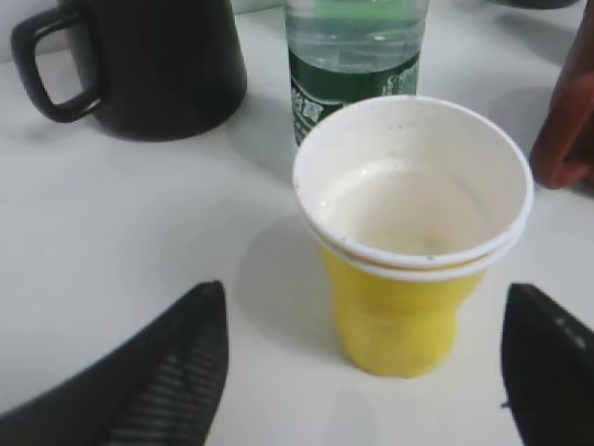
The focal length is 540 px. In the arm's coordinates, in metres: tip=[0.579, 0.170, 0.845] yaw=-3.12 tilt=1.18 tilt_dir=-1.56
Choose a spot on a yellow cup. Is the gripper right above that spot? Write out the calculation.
Yellow cup: pixel (410, 229)
Spot straight below the gripper: below the image
Error right in the image ≈ 0.018 m
Error up in the image ≈ 0.066 m
Image right, in the arm's axes = (cos(yaw), sin(yaw)) = (cos(-3.12), sin(-3.12)) = (-1.000, -0.022)
Image up, in the arm's axes = (-sin(yaw), cos(yaw)) = (0.022, -1.000)
Move = error right × image right + error up × image up = 0.018 × (-1.000, -0.022) + 0.066 × (0.022, -1.000) = (-0.017, -0.066) m
Target = tip + move = (0.579, 0.170) + (-0.017, -0.066) = (0.562, 0.104) m
Distance to move = √((-0.017)² + (-0.066)²) = 0.068 m
Lined up (within 0.02 m)? 0.068 ≥ 0.02, so no
